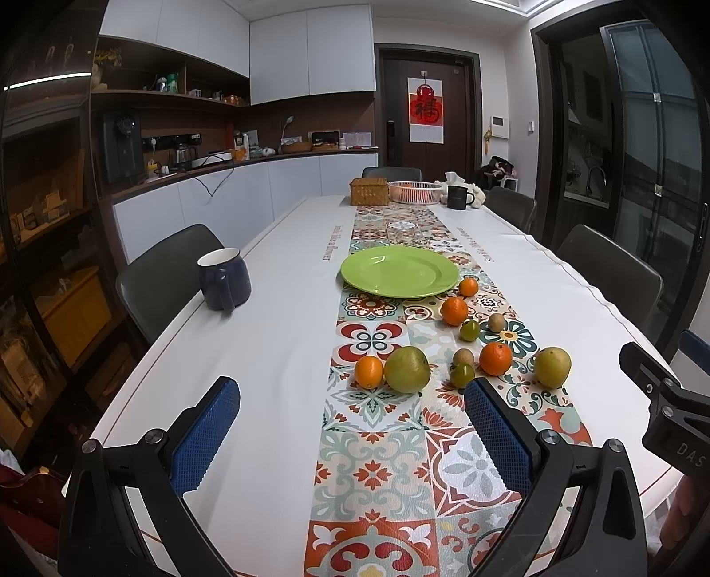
So how far away from us is the empty green plate near [399, 270] in this picture, in cm? Leave out the unit.
52
Okay, how far behind the wicker box near [369, 191] does the point at [473, 154] sit, in cm? Leave out the unit.
104
Does the dark blue mug near [223, 278] or the black mug near [458, 197] sit farther from the camera?
black mug
How far off is the point at [376, 266] from whoever took this picture, in cm? Leave out the unit.
54
Distance of the point at [300, 191] from the lens, in cm? Leave out the unit.
208
How far off is the white basket near [415, 191] from whoever took this picture, in cm? Leave out the unit.
105
What distance separates the point at [346, 402] from the camera, in cm? Leave out the unit.
27
How far away does the point at [264, 130] sit from the point where this was shot, in cm? Leave out the unit.
203
